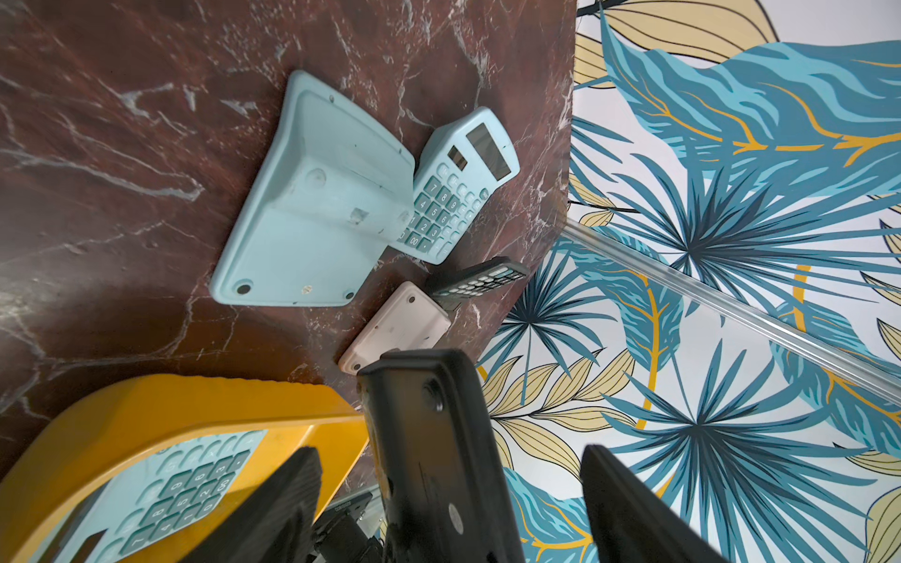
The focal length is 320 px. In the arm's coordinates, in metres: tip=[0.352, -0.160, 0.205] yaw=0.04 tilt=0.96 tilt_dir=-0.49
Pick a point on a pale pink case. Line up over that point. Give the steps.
Pale pink case: at (408, 325)
Spot straight below the gripper: (180, 199)
Gap right in the image ~ 0.107 m
Gap up in the image ~ -0.222 m
Image right, in the arm's axes = (cos(yaw), sin(yaw)) = (cos(0.04), sin(0.04)) = (0.999, 0.040)
Image up, in the arm's axes = (-sin(yaw), cos(yaw)) = (-0.040, 0.999)
Move = gap right * image right + gap up * image up = 0.107 * (0.999, 0.040) + (-0.222) * (-0.040, 0.999) = (0.116, -0.217) m
Target = tip + move = (0.352, -0.160) + (0.116, -0.217) = (0.468, -0.377) m
Distance to move = sqrt(0.116**2 + (-0.217)**2) = 0.246 m
Lined up before the move (within 0.02 m)? 0.246 >= 0.02, so no
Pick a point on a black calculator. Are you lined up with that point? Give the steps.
Black calculator: at (464, 284)
Spot straight below the gripper: (180, 199)
Gap right in the image ~ 0.185 m
Gap up in the image ~ -0.205 m
Image right, in the arm's axes = (cos(yaw), sin(yaw)) = (cos(0.04), sin(0.04)) = (0.999, 0.040)
Image up, in the arm's axes = (-sin(yaw), cos(yaw)) = (-0.040, 0.999)
Move = gap right * image right + gap up * image up = 0.185 * (0.999, 0.040) + (-0.205) * (-0.040, 0.999) = (0.193, -0.197) m
Target = tip + move = (0.352, -0.160) + (0.193, -0.197) = (0.545, -0.357) m
Distance to move = sqrt(0.193**2 + (-0.197)**2) = 0.276 m
Lined up (within 0.02 m)? 0.276 >= 0.02, so no
